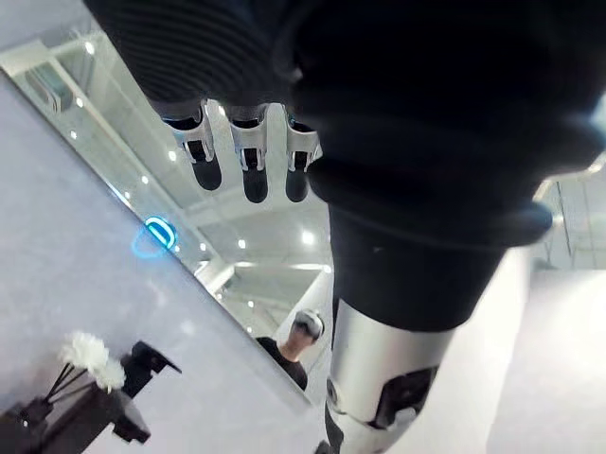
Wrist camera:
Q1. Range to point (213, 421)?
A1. approx. 18.3 in

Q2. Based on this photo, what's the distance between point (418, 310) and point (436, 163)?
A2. approx. 1.2 in

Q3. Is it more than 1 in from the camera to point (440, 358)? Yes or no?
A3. yes

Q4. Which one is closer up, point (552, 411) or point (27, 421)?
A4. point (27, 421)

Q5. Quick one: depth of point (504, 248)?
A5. approx. 2.2 in

